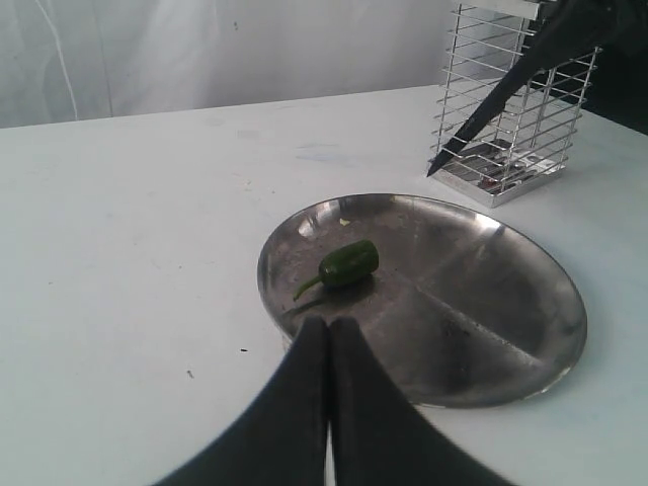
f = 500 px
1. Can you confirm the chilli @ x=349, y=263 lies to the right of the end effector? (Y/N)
Y
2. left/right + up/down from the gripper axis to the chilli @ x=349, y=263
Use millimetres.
Go 20 millimetres right and 98 millimetres down.
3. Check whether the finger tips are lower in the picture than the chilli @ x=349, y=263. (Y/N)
Y.
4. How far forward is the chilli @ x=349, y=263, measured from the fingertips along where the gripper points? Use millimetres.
254 millimetres or so.
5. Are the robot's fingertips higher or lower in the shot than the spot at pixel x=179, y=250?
The robot's fingertips are lower in the shot.
